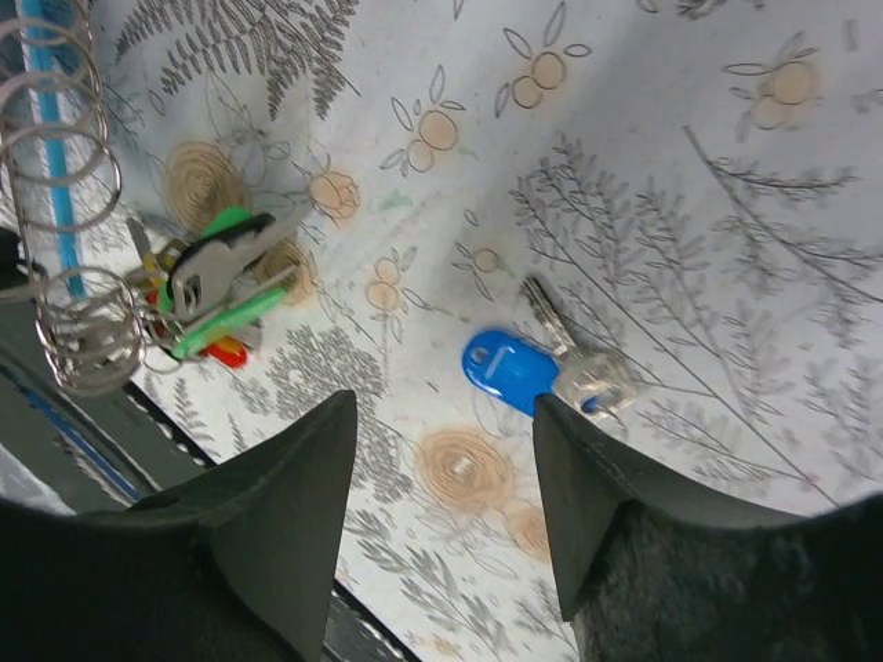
Depth estimate for the silver blade at (547, 316), please. No need to be exact. Use a full sentence.
The z-distance from the camera to the silver blade at (547, 316) is 18 cm.
How far is the silver blade at (547, 316) displaced sideways from the gripper fingers? No need to be exact. Use a full sentence.
Centering the tool tip on the silver blade at (547, 316) calls for a sideways translation of 3 cm right.
